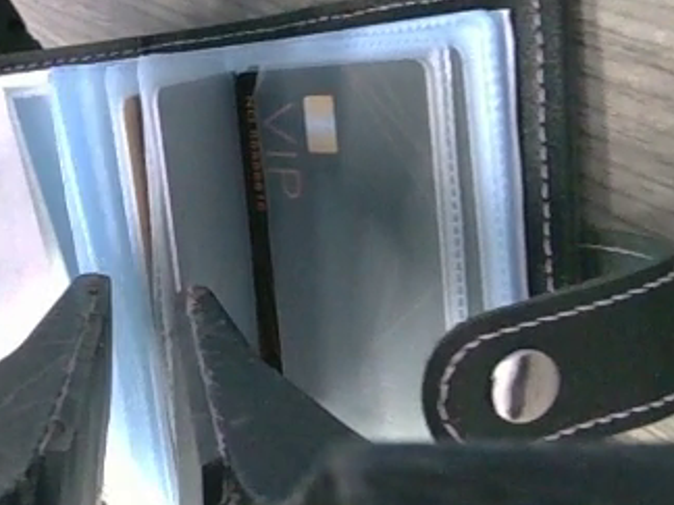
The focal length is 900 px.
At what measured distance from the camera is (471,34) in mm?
142

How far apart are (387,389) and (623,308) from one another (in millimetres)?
50

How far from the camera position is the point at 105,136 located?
0.143 m

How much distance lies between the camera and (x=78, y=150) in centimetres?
14.4

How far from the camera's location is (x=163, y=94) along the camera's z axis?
14.7cm

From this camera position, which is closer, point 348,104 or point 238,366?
point 238,366

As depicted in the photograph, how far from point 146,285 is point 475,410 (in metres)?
0.059

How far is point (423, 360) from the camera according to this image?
6.33 inches

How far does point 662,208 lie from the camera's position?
0.142 m

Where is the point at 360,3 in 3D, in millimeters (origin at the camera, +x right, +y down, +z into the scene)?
(4, -42, 153)

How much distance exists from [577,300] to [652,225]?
1.00 inches

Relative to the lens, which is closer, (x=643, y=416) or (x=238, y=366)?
(x=238, y=366)

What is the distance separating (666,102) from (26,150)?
0.328 ft

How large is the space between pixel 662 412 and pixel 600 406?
12 mm

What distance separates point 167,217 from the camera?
0.492 ft

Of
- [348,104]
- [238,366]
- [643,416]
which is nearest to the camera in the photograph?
[238,366]

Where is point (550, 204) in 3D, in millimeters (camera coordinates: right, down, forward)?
(31, -7, 143)

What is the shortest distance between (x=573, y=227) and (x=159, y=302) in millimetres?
67

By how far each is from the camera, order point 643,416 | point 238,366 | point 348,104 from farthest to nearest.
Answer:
point 348,104 > point 643,416 > point 238,366

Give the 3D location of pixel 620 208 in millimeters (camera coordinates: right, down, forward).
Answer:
(42, -7, 146)

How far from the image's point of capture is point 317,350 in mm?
174

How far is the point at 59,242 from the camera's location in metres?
0.151
